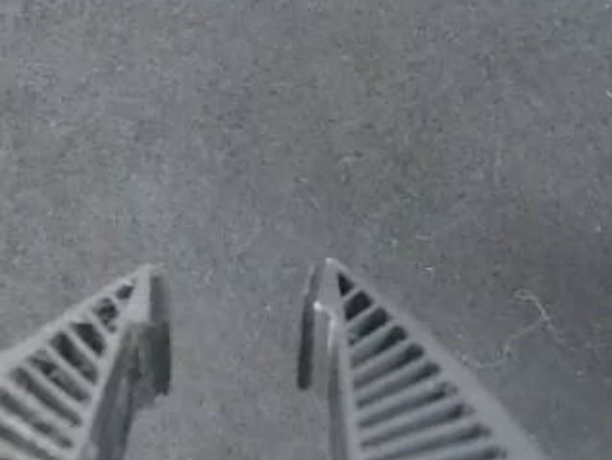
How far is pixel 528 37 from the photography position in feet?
0.61

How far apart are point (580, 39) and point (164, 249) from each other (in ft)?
0.32

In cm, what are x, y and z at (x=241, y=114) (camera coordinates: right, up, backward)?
(-1.4, 2.6, -19.3)

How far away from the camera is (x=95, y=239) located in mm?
195

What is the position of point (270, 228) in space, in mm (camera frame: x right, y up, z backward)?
(-8, 0, -189)

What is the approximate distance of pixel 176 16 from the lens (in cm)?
20.0

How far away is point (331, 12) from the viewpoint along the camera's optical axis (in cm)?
19.3

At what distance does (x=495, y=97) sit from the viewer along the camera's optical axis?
18.5 cm

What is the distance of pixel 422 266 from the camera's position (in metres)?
0.18

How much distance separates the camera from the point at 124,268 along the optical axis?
0.632ft

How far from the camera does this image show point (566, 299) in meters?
0.18

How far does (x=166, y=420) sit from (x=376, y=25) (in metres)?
0.10

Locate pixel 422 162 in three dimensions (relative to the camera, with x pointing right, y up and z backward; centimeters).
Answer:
(2.4, 1.4, -18.5)

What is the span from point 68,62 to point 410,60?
0.263 ft

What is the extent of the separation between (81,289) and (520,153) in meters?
0.10

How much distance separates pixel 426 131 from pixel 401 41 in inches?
0.83

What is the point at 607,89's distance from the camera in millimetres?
182

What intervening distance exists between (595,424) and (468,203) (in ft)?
0.16
